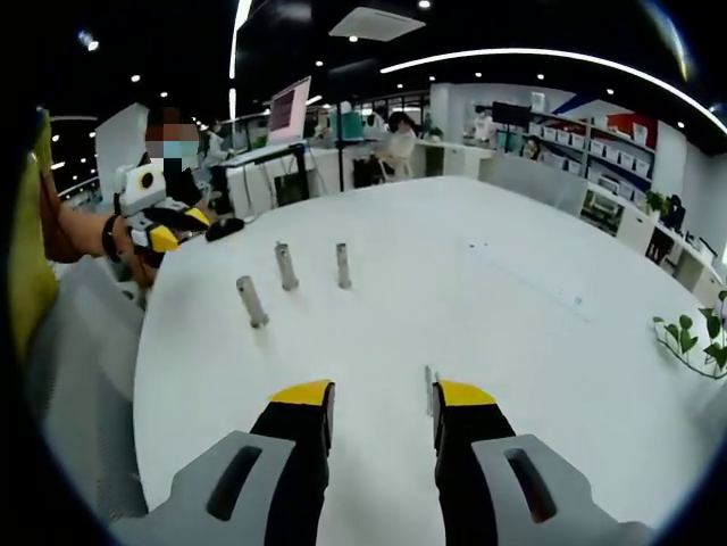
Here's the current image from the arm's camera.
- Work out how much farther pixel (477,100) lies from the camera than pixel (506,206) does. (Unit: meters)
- Approx. 3.390 meters.
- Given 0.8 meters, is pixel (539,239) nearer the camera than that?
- Yes.
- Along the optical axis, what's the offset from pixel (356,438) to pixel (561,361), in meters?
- Approx. 0.041 meters.
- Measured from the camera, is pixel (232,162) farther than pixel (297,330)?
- Yes.
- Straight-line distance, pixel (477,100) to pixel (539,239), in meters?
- Approx. 5.683 meters.
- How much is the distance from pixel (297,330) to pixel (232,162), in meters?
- Approx. 0.674 meters.
